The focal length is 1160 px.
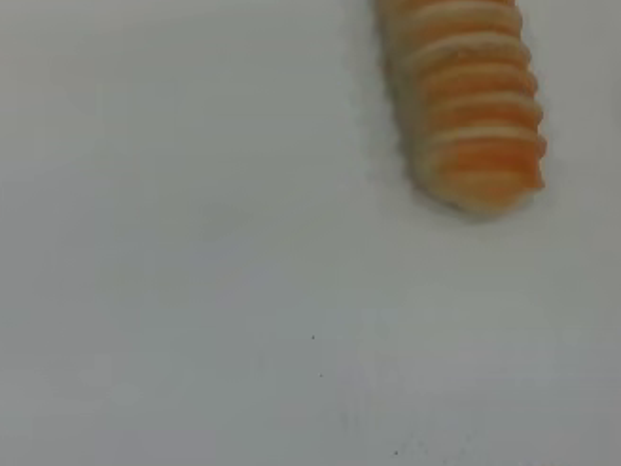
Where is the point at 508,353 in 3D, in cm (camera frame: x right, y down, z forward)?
(8.6, 5.2, 50.0)

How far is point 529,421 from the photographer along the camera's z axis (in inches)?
19.20

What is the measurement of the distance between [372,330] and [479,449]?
6.9cm

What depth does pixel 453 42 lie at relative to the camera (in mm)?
517

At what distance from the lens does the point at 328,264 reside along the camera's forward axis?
512 mm

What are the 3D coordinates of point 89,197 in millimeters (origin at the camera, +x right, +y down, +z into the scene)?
(-97, -15, 518)

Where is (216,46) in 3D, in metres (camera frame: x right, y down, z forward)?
(-0.044, -0.088, 0.555)

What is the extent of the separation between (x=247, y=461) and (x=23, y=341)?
4.19 inches

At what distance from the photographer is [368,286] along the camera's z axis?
50.9 cm

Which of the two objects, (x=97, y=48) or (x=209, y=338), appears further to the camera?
(x=97, y=48)

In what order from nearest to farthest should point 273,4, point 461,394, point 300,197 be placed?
point 461,394 → point 300,197 → point 273,4

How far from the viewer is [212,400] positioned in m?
0.48

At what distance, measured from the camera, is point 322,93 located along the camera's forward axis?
54.8 centimetres

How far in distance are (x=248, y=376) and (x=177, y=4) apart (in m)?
0.19

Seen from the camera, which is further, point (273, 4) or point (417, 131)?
point (273, 4)

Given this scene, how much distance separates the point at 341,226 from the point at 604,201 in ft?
0.40

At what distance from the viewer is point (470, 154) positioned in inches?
19.63

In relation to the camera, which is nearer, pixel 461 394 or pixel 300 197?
pixel 461 394

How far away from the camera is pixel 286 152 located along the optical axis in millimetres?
534

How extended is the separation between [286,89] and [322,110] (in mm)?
20

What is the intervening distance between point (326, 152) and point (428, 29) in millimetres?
72

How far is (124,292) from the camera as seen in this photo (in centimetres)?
50.1

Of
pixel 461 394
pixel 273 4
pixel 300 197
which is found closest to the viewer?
pixel 461 394
